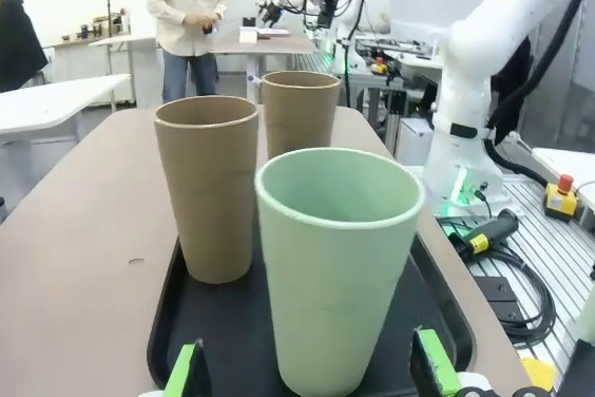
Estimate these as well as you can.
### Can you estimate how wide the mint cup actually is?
about 7.4 centimetres

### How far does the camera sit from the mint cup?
about 17.2 centimetres

